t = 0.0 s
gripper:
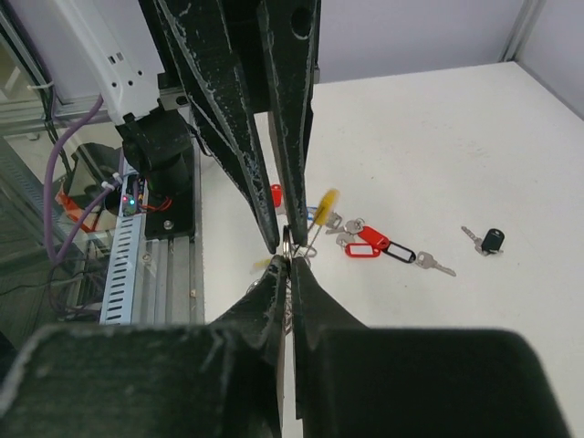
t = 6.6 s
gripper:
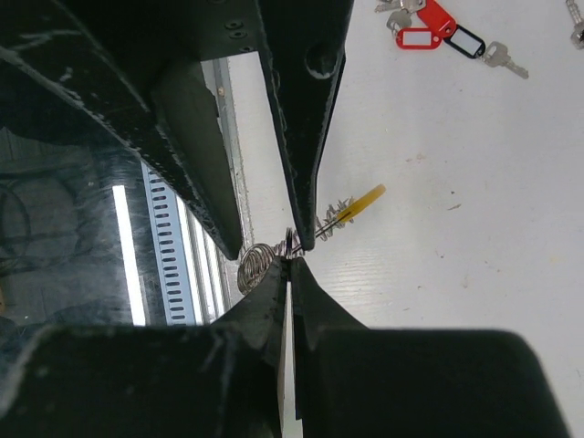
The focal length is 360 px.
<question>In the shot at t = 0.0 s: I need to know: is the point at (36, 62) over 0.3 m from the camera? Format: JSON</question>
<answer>{"answer": true}</answer>
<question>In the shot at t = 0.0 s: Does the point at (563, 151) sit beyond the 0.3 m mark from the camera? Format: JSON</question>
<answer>{"answer": true}</answer>
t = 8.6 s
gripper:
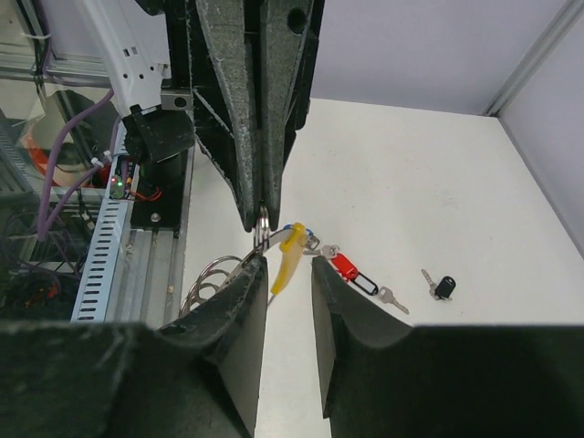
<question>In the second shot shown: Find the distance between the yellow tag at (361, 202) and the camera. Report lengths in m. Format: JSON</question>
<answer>{"answer_m": 0.405}</answer>
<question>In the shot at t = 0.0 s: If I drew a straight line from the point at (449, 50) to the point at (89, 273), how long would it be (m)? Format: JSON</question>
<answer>{"answer_m": 1.119}</answer>
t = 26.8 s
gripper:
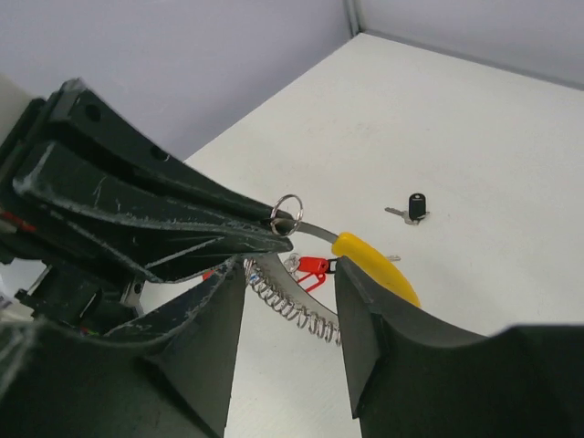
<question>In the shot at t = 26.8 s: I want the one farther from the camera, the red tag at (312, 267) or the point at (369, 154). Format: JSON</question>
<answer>{"answer": "point at (369, 154)"}</answer>
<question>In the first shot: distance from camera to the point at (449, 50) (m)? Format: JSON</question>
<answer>{"answer_m": 0.808}</answer>
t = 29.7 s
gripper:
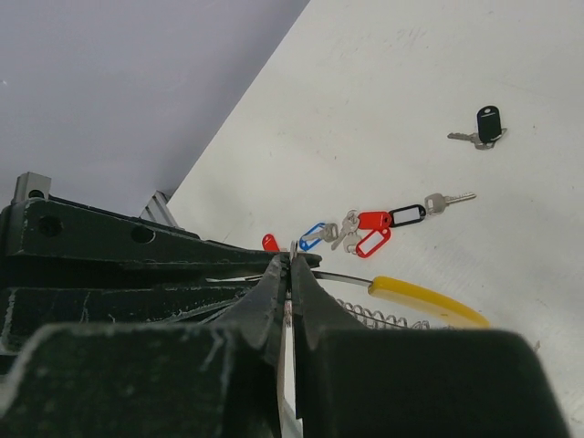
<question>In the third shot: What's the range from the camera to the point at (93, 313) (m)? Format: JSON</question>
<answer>{"answer_m": 0.438}</answer>
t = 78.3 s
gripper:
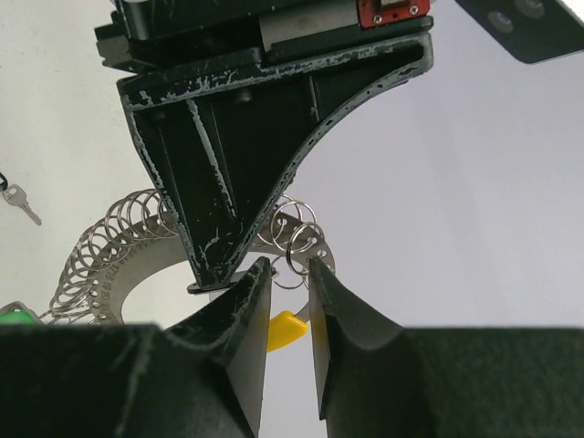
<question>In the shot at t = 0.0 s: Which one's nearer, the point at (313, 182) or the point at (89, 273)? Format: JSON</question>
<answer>{"answer": "point at (313, 182)"}</answer>
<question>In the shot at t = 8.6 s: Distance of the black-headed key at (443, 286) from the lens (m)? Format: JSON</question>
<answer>{"answer_m": 0.547}</answer>
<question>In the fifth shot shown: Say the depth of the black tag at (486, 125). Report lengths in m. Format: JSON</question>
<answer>{"answer_m": 0.385}</answer>
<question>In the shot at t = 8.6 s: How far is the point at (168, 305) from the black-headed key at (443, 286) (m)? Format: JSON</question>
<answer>{"answer_m": 0.405}</answer>
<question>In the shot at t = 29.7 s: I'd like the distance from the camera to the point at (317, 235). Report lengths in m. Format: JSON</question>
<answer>{"answer_m": 0.475}</answer>
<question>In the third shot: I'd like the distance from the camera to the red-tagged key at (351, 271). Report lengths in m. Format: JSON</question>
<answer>{"answer_m": 0.532}</answer>
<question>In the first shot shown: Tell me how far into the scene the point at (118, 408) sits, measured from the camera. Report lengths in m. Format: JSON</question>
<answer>{"answer_m": 0.030}</answer>
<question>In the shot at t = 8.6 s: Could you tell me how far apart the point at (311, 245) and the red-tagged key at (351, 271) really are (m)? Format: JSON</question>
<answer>{"answer_m": 0.073}</answer>
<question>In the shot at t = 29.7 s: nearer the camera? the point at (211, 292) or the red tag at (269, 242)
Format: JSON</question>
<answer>{"answer": "point at (211, 292)"}</answer>
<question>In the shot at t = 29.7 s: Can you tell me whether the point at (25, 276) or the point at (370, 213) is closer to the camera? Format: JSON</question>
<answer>{"answer": "point at (25, 276)"}</answer>
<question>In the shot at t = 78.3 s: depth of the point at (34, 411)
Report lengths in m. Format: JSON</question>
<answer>{"answer_m": 0.029}</answer>
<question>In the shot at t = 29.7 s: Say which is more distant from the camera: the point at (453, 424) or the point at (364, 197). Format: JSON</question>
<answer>{"answer": "point at (364, 197)"}</answer>
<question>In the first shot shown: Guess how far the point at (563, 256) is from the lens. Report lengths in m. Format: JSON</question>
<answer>{"answer_m": 0.469}</answer>
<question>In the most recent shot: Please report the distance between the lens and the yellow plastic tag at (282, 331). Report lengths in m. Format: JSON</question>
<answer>{"answer_m": 0.180}</answer>
